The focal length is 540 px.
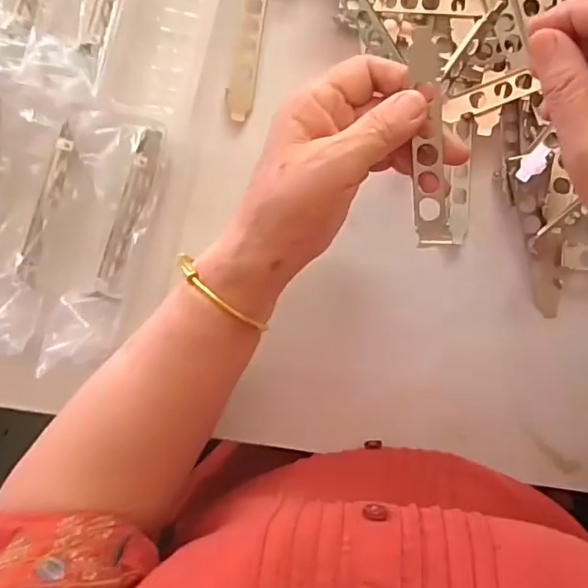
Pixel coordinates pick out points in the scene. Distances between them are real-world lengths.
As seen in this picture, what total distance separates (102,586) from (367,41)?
0.363 m

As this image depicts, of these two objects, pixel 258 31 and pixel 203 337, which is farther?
pixel 258 31

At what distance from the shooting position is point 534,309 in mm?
389

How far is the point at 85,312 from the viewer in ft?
1.288

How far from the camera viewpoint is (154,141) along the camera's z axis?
1.282ft

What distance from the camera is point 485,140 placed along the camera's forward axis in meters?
0.371

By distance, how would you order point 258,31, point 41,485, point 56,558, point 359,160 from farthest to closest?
1. point 258,31
2. point 41,485
3. point 56,558
4. point 359,160

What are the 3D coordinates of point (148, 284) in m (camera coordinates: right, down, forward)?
(-0.099, -0.010, 0.407)

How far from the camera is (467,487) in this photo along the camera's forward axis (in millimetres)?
358

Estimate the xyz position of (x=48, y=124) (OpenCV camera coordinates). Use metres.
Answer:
(-0.162, -0.117, 0.380)

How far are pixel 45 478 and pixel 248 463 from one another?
0.148 metres

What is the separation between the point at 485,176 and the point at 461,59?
8.7 centimetres

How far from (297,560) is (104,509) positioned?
140 mm

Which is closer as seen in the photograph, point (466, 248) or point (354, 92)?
point (354, 92)

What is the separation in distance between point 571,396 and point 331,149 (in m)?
0.268

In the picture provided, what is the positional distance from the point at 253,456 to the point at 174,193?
0.216 metres

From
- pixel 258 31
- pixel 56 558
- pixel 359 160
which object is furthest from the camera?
pixel 258 31

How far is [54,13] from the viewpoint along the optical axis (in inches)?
15.40

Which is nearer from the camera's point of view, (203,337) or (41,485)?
(203,337)

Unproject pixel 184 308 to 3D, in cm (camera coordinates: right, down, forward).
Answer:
(-5.8, 0.6, 31.8)

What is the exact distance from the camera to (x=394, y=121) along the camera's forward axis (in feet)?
0.895

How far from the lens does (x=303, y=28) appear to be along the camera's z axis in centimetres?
39.1

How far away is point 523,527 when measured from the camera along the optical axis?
26.7cm
